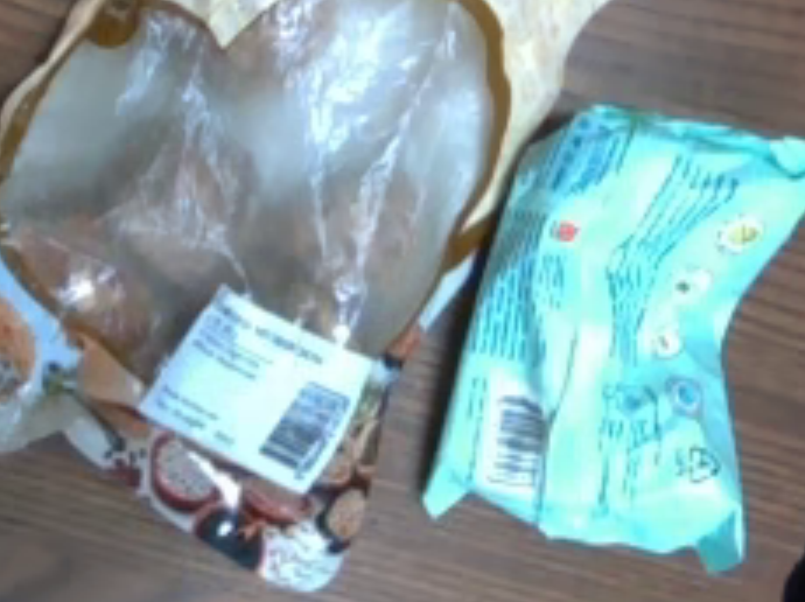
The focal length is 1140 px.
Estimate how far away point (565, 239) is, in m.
0.287
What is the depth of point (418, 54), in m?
0.288
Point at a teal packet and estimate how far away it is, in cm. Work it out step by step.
Pixel: (663, 204)
Endpoints: (580, 539), (680, 121)
Span in pixels = √((680 - 580)² + (539 - 121)²) = 430 px
True span ≈ 11.2 cm
Depth = focal length · true span / span in pixels = 1140 · 11.2 / 430 = 29.7 cm
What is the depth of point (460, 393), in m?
0.299
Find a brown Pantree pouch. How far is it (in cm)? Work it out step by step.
Pixel: (180, 264)
Endpoints: (71, 19), (486, 214)
Span in pixels = √((486 - 71)² + (214 - 19)²) = 459 px
True span ≈ 11.9 cm
Depth = focal length · true span / span in pixels = 1140 · 11.9 / 459 = 29.6 cm
